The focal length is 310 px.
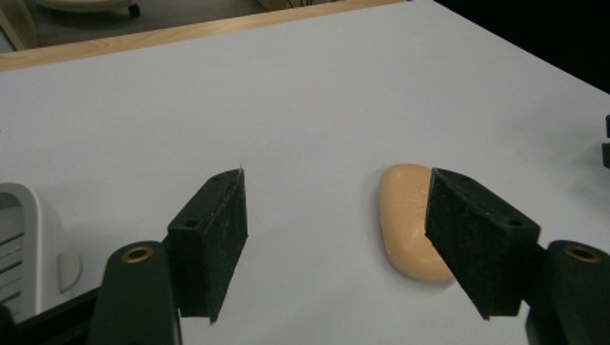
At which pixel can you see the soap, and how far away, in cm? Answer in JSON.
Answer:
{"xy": [407, 219], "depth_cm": 20.8}

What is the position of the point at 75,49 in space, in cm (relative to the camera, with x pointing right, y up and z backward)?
(-26.8, 14.4, -36.1)

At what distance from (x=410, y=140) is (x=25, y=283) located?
28.1cm

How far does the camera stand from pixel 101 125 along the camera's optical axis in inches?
10.34

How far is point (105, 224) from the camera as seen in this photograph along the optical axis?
0.205m

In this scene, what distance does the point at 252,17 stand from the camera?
441 mm

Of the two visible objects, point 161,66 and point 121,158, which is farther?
point 161,66

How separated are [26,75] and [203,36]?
188 millimetres

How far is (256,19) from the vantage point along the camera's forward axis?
0.438m

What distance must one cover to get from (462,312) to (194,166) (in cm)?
21.3

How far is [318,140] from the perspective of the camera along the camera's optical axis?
0.916 ft

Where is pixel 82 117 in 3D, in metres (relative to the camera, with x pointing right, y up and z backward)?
(-0.192, 0.048, -0.267)

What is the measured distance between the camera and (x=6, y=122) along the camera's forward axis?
253 millimetres

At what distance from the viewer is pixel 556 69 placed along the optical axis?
0.416 metres

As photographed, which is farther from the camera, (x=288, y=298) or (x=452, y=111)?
(x=452, y=111)

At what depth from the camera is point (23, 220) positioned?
6.23 inches

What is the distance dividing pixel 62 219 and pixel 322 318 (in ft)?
0.595

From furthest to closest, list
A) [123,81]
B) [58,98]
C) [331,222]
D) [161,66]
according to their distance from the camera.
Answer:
[161,66], [123,81], [58,98], [331,222]
